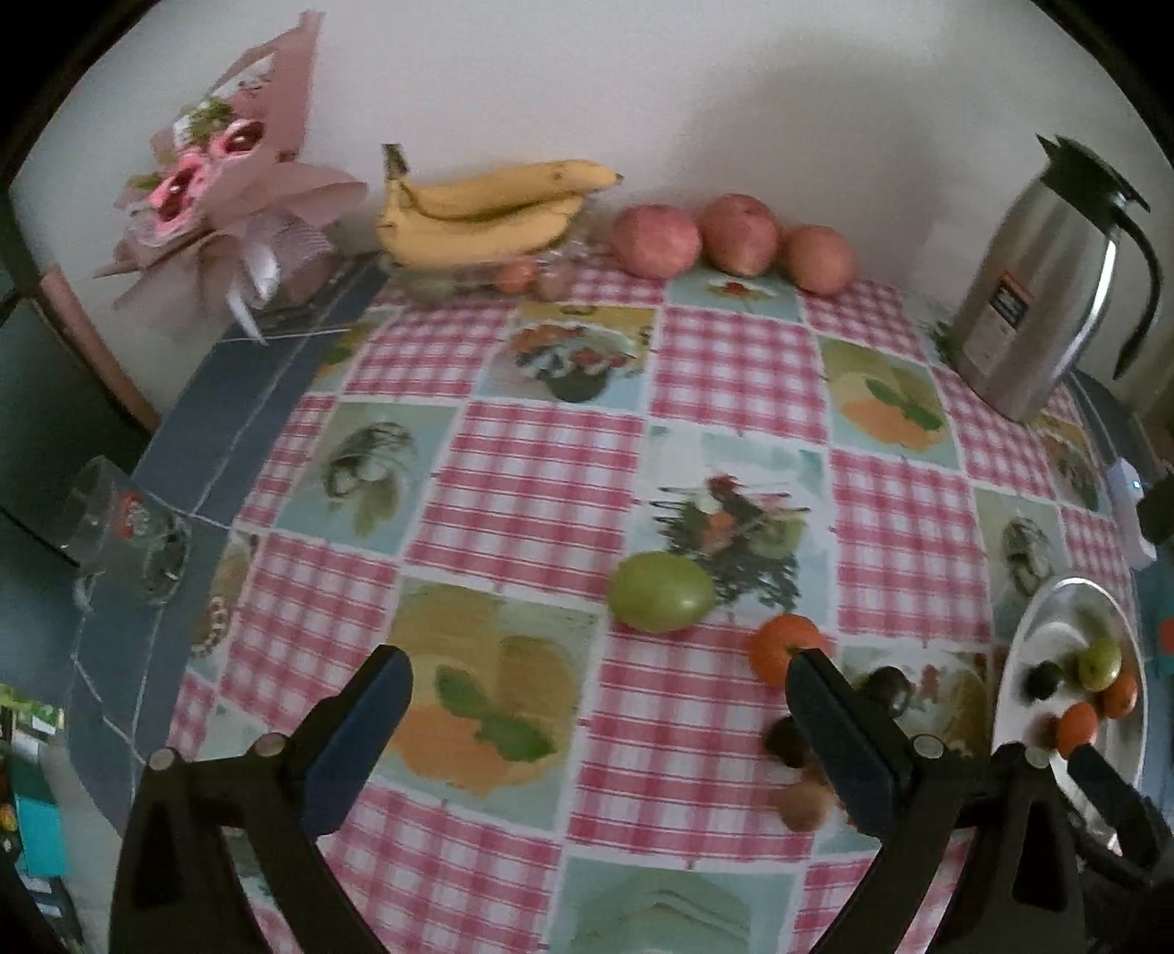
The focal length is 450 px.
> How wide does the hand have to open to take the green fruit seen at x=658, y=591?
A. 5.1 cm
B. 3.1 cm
A
